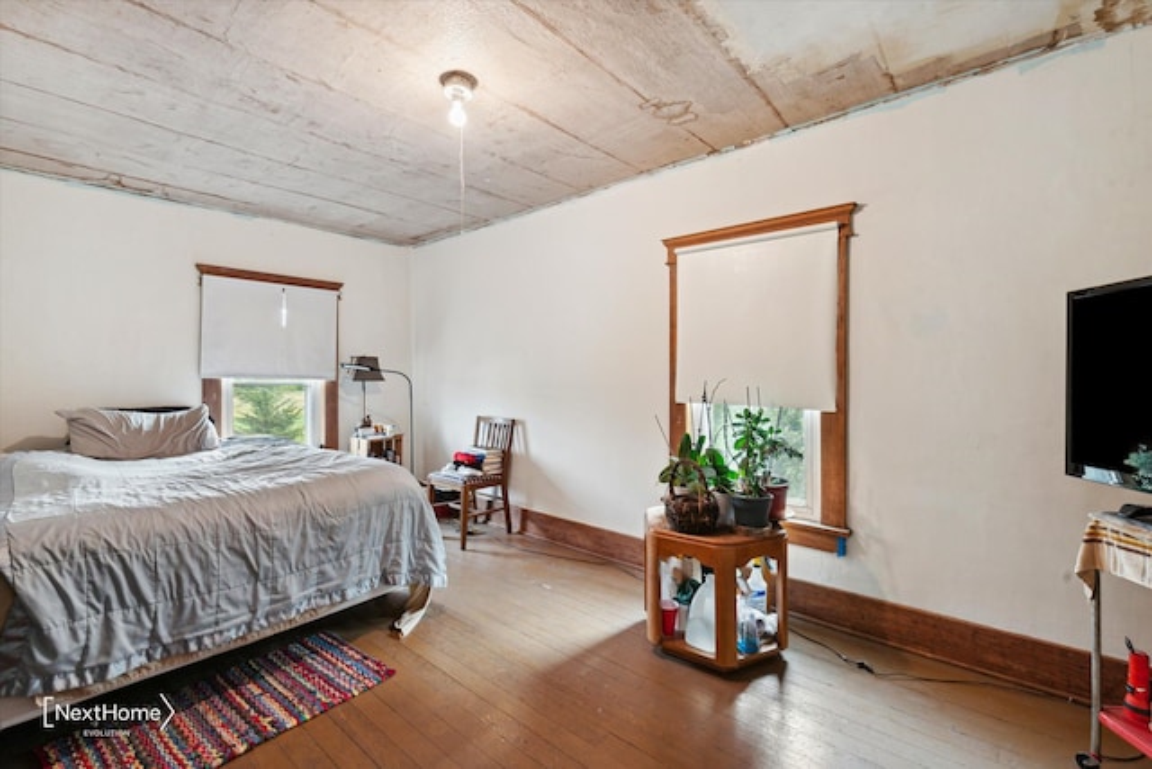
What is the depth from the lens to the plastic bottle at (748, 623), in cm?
236.1
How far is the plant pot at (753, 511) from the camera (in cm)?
237.5
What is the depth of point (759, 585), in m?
2.660
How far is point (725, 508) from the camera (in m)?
2.447
